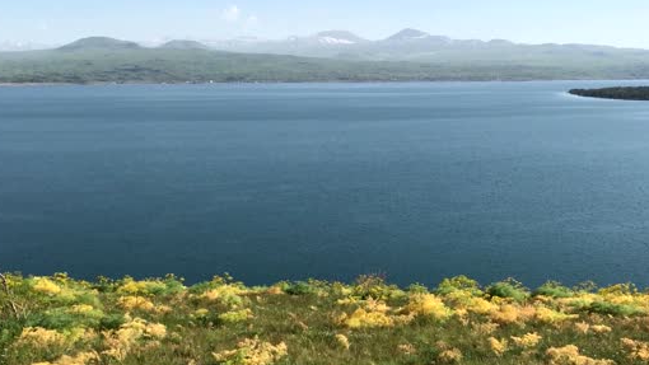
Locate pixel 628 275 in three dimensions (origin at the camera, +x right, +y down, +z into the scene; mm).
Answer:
(26485, 8143, 53222)

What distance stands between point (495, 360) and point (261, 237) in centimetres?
4980

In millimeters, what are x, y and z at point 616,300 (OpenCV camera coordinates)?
(12913, 5249, 27034)

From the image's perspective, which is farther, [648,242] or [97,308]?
[648,242]

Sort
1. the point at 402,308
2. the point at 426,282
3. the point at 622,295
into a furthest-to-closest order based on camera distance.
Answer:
the point at 426,282, the point at 622,295, the point at 402,308

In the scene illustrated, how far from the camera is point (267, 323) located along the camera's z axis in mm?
23234

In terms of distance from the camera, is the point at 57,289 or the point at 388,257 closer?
the point at 57,289

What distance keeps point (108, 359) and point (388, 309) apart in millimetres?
11042

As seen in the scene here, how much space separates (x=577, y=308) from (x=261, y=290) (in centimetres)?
1516

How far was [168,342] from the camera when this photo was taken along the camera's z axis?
66.8 ft

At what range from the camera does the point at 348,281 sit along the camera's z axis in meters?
53.3

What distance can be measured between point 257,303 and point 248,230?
4102 centimetres

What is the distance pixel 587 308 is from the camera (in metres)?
25.5

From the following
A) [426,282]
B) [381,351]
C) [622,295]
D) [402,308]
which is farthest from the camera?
[426,282]

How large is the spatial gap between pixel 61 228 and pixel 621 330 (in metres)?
62.9

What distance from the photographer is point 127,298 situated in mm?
27632

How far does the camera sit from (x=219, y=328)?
22.5 meters

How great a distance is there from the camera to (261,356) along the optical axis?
1787 cm

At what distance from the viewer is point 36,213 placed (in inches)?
3067

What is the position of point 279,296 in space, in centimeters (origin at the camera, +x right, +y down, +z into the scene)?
(-209, 539, 2994)

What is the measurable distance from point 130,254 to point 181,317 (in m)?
39.6

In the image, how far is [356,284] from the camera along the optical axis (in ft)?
118
